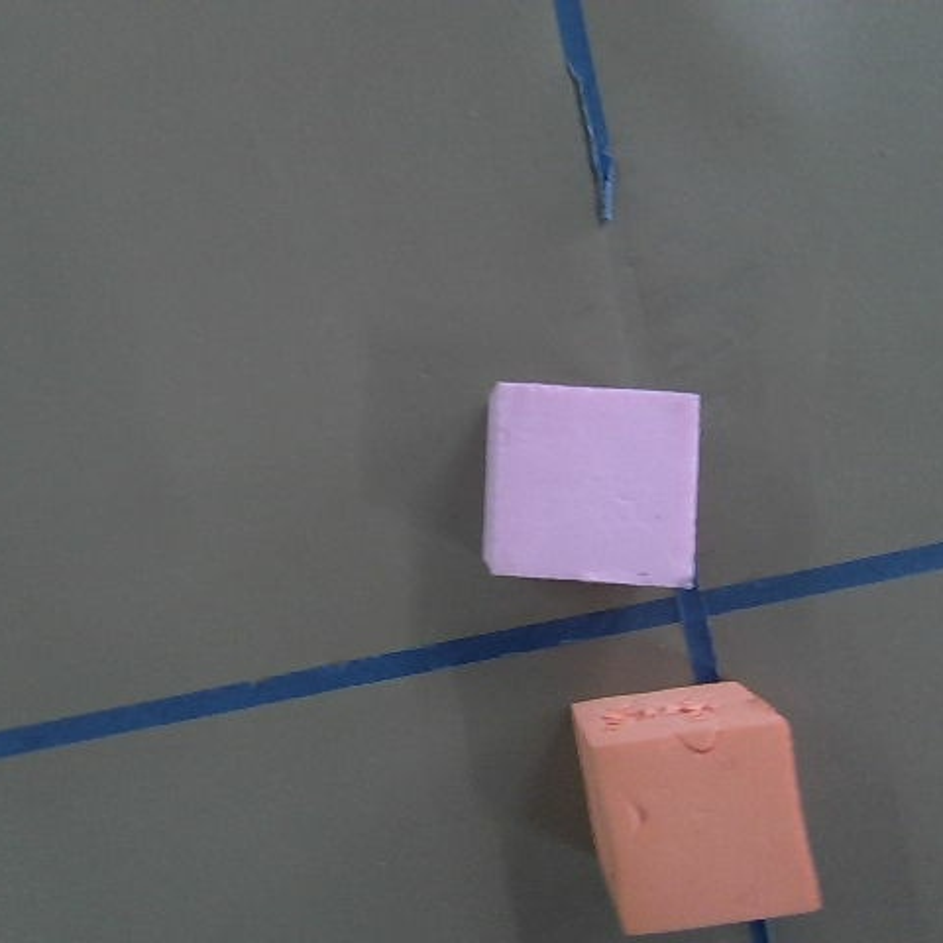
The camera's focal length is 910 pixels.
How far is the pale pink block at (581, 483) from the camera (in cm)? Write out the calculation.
Physical size: about 6.4 cm
Opposite edges: (488, 479), (696, 490)
Apparent size = sqrt((696 - 488)^2 + (490 - 479)^2) = 208 px
Distance from the camera = focal length * physical size / apparent size = 910 * 6.4 / 208 = 28.0 cm
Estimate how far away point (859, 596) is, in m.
0.340
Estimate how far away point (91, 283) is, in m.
0.341
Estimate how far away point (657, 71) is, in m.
0.341
